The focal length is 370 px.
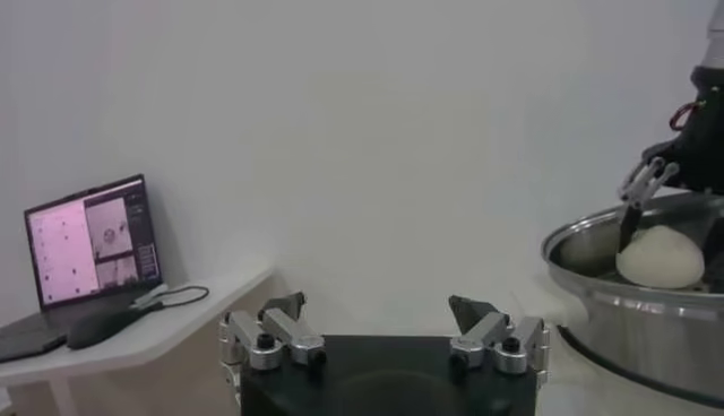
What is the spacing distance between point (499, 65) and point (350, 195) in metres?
0.349

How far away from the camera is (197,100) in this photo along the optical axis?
0.772m

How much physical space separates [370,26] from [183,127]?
1.443 feet

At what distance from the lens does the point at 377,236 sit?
722mm

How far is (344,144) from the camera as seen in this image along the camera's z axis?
71.3 centimetres

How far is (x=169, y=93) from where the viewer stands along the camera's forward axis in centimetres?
78.5

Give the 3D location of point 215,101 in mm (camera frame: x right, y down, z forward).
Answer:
(-305, -223, 763)

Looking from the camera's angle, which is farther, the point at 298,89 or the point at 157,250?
the point at 157,250

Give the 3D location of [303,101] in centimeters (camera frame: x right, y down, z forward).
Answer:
(-11.6, -21.0, 72.1)

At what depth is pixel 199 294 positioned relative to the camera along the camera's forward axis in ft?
2.144

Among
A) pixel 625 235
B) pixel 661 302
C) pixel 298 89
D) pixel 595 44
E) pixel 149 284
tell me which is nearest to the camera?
pixel 661 302

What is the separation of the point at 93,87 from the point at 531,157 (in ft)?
3.058

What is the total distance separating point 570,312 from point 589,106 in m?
0.446

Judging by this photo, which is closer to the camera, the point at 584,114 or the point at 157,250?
the point at 584,114

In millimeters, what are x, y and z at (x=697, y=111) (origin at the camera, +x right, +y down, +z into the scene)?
(291, -85, 321)

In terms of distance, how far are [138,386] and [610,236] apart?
1046 mm

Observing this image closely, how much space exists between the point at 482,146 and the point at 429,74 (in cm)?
15.9

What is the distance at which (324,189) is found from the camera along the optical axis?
73.4 cm

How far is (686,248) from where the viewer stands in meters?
0.380

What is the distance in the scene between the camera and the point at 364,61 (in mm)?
684

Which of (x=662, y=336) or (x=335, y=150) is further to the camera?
(x=335, y=150)

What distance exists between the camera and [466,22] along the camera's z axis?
631mm

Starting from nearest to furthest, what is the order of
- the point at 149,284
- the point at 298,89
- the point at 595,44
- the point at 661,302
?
the point at 661,302 → the point at 595,44 → the point at 298,89 → the point at 149,284
